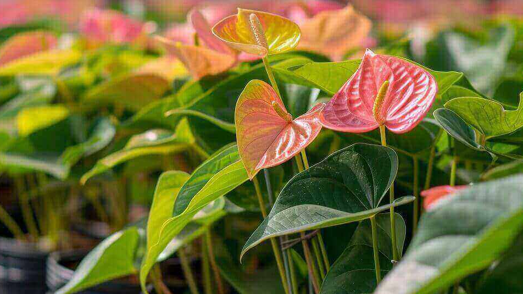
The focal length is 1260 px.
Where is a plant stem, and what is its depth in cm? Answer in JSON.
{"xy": [286, 287], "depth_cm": 105.9}
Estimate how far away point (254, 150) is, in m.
0.886
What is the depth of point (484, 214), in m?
0.741
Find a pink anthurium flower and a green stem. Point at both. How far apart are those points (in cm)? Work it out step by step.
Pink anthurium flower: pixel (381, 96), depth ≈ 84.7 cm
Green stem: pixel (193, 287), depth ≈ 122.4 cm
Difference across the image ≈ 21.3 cm
Depth difference = 122.4 − 84.7 = 37.7 cm
Total distance = √(difference across the image² + depth difference²) = √(21.3² + 37.7²) = 43.3 cm
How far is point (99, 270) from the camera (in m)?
1.103
